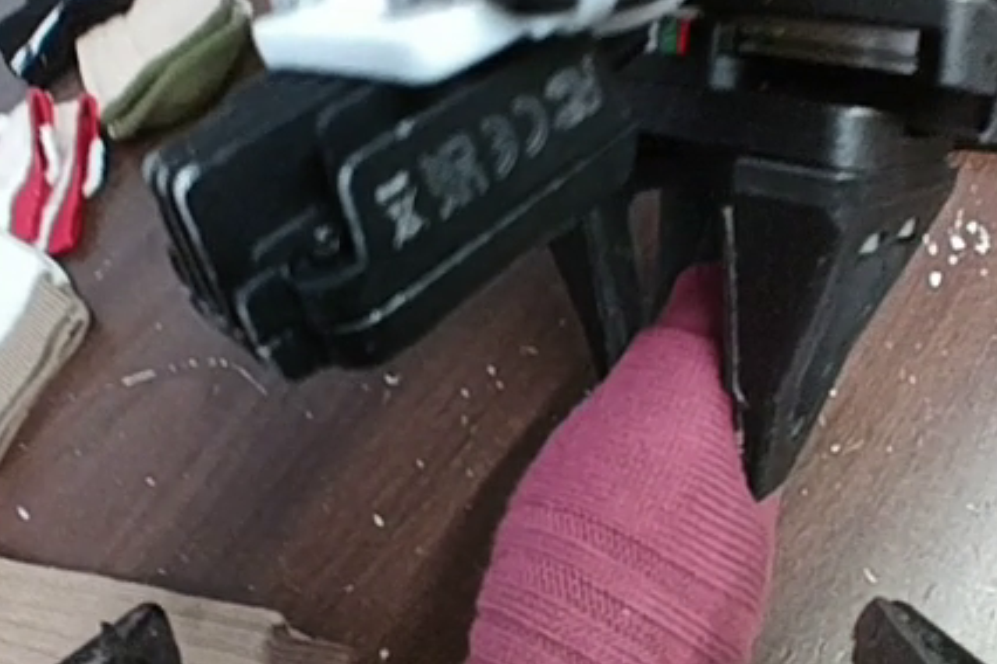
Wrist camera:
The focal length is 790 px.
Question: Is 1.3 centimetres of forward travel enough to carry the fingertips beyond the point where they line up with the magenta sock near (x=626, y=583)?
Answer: no

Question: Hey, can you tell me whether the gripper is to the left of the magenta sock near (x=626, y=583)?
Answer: yes

